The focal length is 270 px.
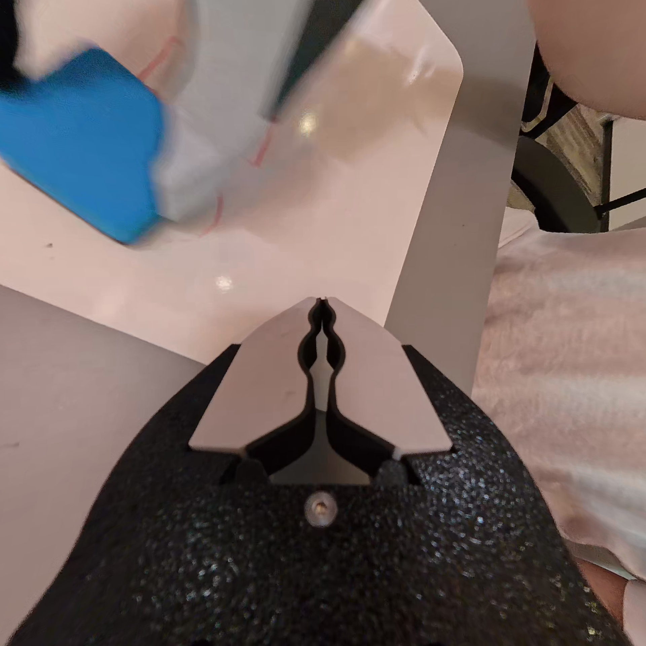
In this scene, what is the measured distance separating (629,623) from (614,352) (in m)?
0.17

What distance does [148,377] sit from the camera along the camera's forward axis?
10.9 centimetres

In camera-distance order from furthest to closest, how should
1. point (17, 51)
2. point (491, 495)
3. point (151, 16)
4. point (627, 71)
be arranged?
point (627, 71) > point (151, 16) > point (17, 51) > point (491, 495)

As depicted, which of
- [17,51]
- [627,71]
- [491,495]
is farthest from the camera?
[627,71]

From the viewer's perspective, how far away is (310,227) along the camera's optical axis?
5.95 inches

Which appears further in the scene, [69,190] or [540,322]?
[540,322]

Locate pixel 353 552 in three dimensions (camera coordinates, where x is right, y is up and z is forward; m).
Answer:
(0.005, -0.037, 0.044)

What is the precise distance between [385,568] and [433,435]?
0.03 m

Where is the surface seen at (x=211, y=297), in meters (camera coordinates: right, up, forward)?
(-0.051, 0.012, 0.124)

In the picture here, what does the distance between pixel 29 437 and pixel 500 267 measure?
346 mm

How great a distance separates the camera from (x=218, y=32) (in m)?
0.06

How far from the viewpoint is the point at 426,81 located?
0.21m

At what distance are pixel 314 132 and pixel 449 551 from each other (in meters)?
0.19

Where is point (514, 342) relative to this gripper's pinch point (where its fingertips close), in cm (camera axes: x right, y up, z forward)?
(16.7, -2.7, 9.2)

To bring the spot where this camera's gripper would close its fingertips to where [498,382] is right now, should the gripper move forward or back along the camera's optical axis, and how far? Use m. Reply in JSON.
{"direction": "forward", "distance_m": 0.093}

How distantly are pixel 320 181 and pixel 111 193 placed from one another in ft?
0.34

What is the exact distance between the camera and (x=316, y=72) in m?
0.17

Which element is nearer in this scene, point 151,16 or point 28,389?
point 28,389

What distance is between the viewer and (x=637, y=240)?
224 mm

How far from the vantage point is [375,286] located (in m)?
0.17

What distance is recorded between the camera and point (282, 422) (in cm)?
6.8

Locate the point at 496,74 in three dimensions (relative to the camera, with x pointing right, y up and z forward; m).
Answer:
(0.171, 0.245, 0.267)

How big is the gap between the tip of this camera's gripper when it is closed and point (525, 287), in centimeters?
21.7

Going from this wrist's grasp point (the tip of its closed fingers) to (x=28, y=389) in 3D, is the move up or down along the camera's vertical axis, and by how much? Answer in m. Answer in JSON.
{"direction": "down", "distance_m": 0.033}

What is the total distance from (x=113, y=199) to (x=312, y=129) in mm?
117

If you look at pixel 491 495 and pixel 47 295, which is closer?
pixel 491 495

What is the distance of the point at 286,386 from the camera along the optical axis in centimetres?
7.9
